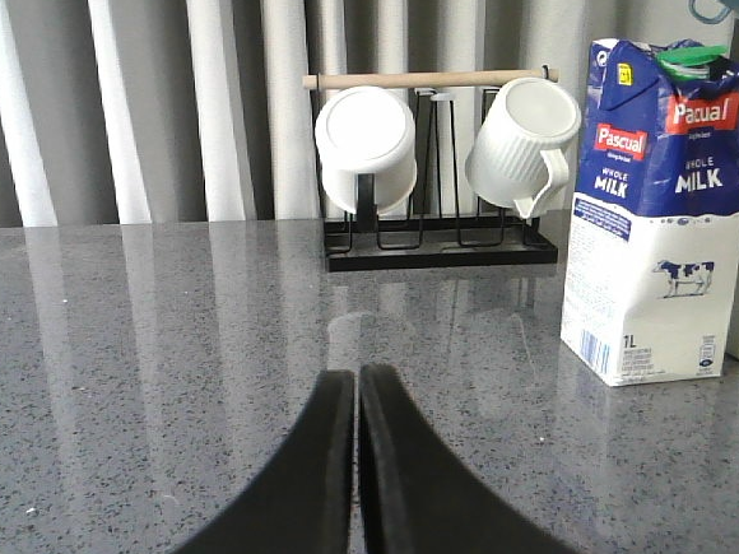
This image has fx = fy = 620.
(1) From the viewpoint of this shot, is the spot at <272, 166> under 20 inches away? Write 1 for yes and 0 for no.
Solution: 0
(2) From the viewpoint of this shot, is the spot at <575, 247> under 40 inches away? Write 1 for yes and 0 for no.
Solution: 1
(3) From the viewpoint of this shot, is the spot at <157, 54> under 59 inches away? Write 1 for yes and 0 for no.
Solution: 1
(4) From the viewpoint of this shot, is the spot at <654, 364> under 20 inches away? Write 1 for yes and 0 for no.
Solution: 1
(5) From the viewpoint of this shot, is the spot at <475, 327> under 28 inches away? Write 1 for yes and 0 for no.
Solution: 1
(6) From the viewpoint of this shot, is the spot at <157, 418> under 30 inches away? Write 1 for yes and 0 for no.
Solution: 1
